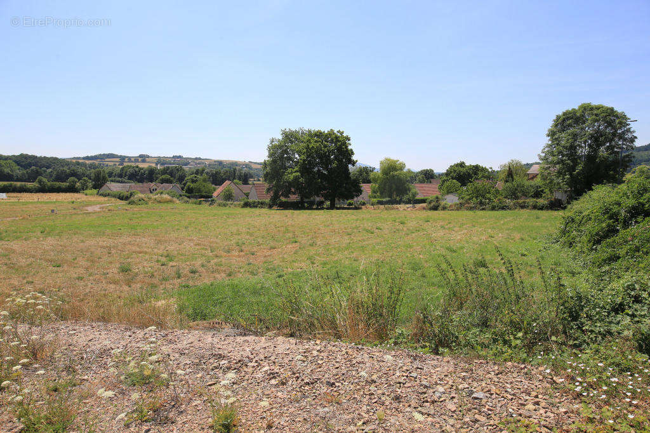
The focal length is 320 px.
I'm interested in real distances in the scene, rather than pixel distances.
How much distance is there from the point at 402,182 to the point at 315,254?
54354mm

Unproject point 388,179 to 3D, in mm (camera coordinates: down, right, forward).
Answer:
(-7589, 13264, 66312)

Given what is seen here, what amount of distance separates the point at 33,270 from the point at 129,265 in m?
2.91

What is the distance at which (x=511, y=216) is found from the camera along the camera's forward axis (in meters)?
29.6

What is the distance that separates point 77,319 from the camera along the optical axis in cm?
645

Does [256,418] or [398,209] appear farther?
[398,209]

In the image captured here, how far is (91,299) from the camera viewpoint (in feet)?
27.0

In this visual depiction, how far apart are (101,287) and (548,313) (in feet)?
37.4

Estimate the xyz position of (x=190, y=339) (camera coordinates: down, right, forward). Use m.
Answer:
(1.98, -2.18, 5.15)

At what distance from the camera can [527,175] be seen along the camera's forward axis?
6569 centimetres

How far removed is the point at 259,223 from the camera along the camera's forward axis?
29.3 meters

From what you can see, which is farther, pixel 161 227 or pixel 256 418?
pixel 161 227

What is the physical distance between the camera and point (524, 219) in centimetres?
2652

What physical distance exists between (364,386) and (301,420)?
0.90 metres

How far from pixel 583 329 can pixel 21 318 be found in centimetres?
995

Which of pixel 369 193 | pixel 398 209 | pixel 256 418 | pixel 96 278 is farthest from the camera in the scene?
pixel 369 193

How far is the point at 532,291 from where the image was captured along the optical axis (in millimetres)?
6199

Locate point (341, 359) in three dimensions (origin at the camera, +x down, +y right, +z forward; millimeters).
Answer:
(1927, 227, 4312)

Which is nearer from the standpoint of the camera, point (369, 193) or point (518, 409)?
point (518, 409)

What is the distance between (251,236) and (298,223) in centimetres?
889

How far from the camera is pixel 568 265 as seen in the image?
9.91 m

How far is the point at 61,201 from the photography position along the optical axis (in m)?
61.1

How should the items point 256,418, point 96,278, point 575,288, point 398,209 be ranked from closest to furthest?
1. point 256,418
2. point 575,288
3. point 96,278
4. point 398,209
